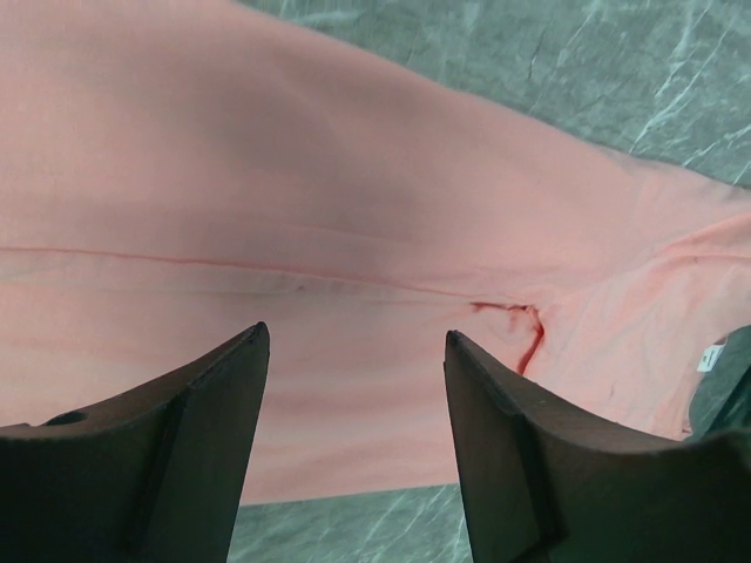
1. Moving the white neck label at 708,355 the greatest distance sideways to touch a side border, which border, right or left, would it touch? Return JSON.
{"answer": "left"}
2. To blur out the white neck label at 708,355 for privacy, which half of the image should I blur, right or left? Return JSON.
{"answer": "right"}
